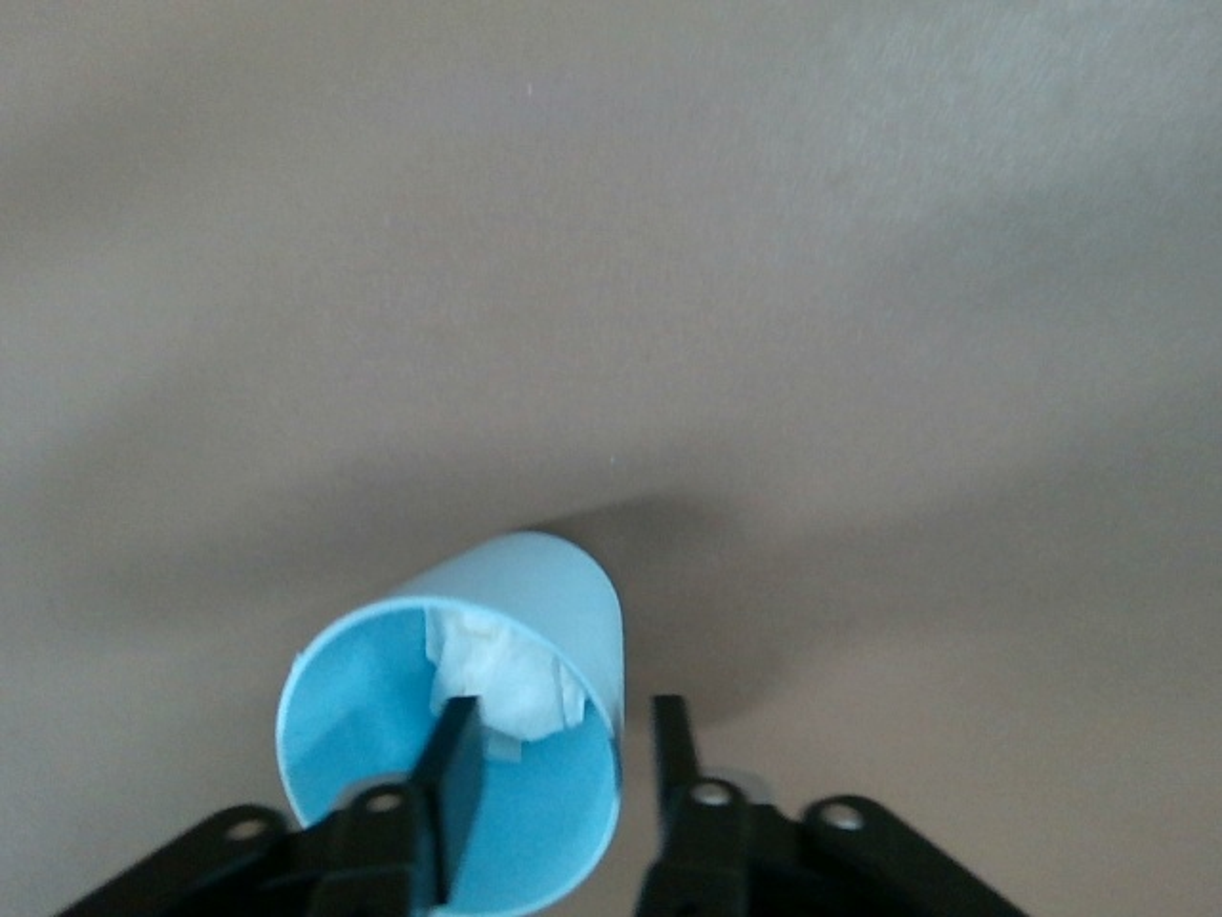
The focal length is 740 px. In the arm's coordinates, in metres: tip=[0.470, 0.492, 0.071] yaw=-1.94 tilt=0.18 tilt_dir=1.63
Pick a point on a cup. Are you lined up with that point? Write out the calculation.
Cup: pixel (354, 721)
Spot straight below the gripper: (586, 681)
Offset right in the picture ≈ -0.051 m
Offset up in the picture ≈ -0.001 m
Picture right, in the arm's axes = (cos(yaw), sin(yaw)) = (cos(-1.94), sin(-1.94)) = (-0.361, -0.933)
Picture up, in the arm's axes = (-sin(yaw), cos(yaw)) = (0.933, -0.361)
Move = offset right × picture right + offset up × picture up = -0.051 × (-0.361, -0.933) + (-0.001) × (0.933, -0.361) = (0.017, 0.048) m
Goal = tip + move = (0.470, 0.492) + (0.017, 0.048) = (0.487, 0.540) m
Distance to move = √(0.017² + 0.048²) = 0.051 m
Lined up (within 0.02 m)? 0.051 ≥ 0.02, so no
